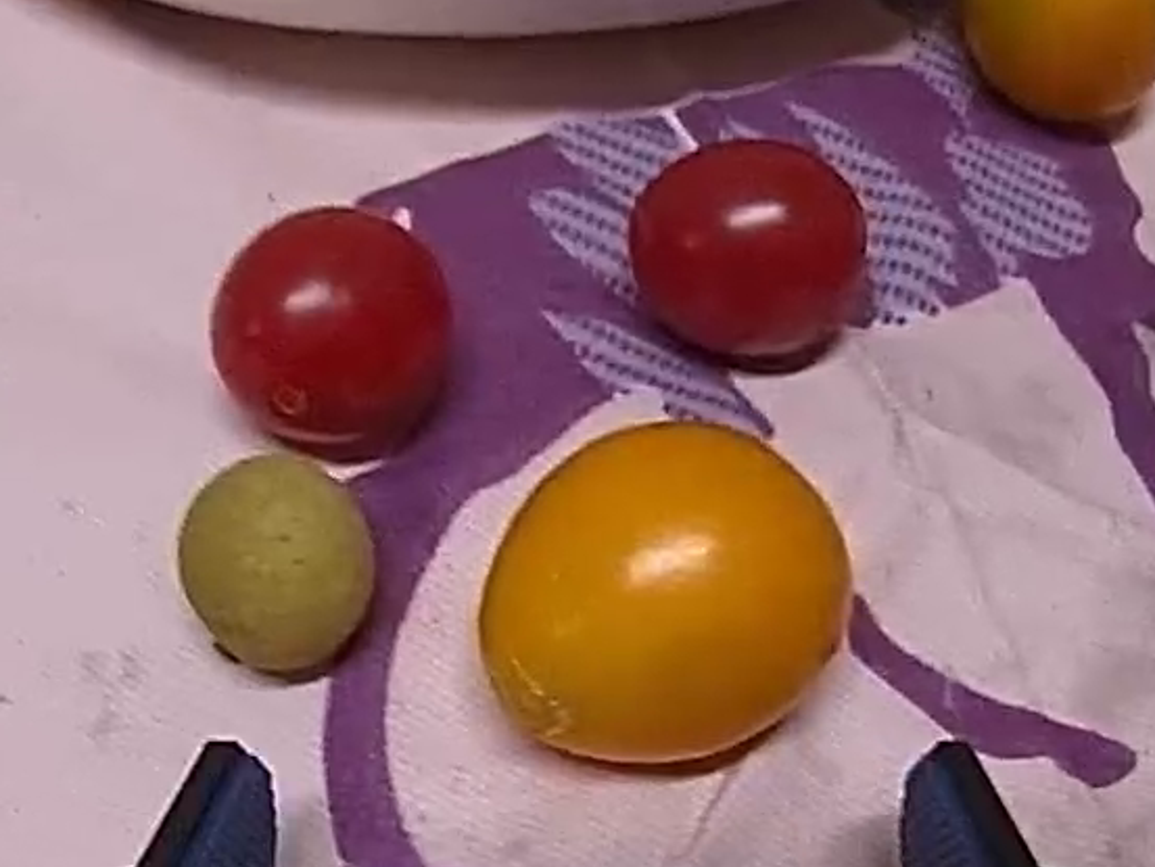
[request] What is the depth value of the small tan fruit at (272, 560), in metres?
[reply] Roughly 0.14 metres from the viewpoint.
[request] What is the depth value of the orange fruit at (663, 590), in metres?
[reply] Roughly 0.12 metres from the viewpoint.
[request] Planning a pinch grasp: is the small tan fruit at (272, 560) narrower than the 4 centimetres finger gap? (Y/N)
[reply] Y
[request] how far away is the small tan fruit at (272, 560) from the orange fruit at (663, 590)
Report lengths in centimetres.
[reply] approx 4 centimetres
